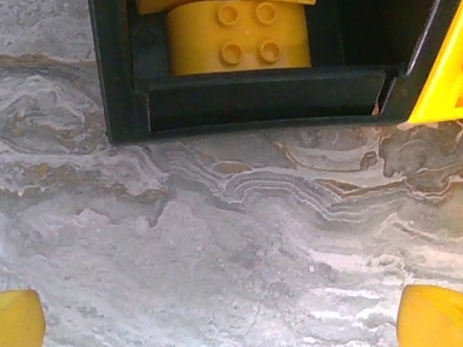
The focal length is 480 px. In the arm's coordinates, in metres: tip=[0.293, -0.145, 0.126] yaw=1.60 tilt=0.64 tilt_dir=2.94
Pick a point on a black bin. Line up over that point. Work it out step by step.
Black bin: pixel (242, 105)
Spot straight below the gripper: (173, 264)
Error right in the picture: about 0.021 m
Error up in the picture: about 0.059 m
Picture right, in the arm's axes = (cos(yaw), sin(yaw)) = (cos(1.60), sin(1.60)) = (-0.029, 1.000)
Picture up, in the arm's axes = (-sin(yaw), cos(yaw)) = (-1.000, -0.029)
Move = error right * picture right + error up * picture up = 0.021 * (-0.029, 1.000) + 0.059 * (-1.000, -0.029) = (-0.060, 0.019) m
New position = tip + move = (0.293, -0.145) + (-0.060, 0.019) = (0.233, -0.126) m
Length of the move = sqrt((-0.060)^2 + 0.019^2) = 0.063 m
Lined up to begin with (within 0.02 m)? 0.063 >= 0.02, so no
